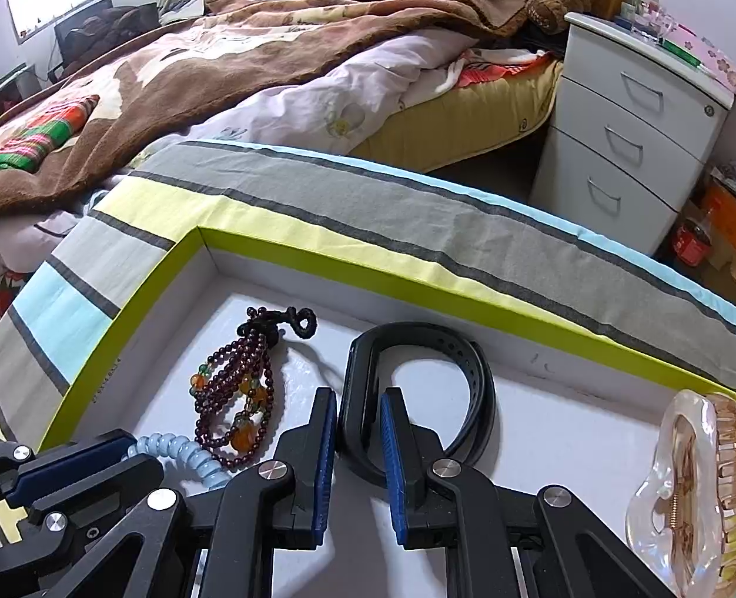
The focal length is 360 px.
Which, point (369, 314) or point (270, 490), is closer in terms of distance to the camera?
point (270, 490)

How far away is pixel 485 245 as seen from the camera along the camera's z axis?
0.18 m

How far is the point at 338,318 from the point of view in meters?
0.15

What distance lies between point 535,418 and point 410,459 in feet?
0.24

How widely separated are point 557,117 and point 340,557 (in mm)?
921

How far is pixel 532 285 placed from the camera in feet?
0.54

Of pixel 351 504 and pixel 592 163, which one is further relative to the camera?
pixel 592 163

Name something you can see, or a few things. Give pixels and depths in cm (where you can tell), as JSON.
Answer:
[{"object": "pale blue coil hair tie", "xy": [187, 455]}, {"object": "white drawer cabinet", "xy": [634, 138], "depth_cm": 56.2}, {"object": "brown blanket", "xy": [240, 62], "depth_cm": 56.3}, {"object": "black wristband", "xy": [452, 350], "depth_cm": 13.7}]

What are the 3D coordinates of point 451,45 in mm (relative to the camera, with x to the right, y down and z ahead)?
(172, -509, 584)

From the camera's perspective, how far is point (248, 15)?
0.96 m

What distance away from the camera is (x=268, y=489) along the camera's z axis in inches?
2.61

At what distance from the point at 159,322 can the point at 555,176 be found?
0.94m

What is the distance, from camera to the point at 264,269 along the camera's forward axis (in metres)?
0.15

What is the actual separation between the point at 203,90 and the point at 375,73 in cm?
26.2

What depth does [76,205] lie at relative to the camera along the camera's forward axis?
1.115 ft

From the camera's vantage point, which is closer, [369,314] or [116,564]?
[116,564]

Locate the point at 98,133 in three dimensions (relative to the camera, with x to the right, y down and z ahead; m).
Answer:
(-0.444, -0.281, 0.432)

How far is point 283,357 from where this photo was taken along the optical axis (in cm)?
14.4
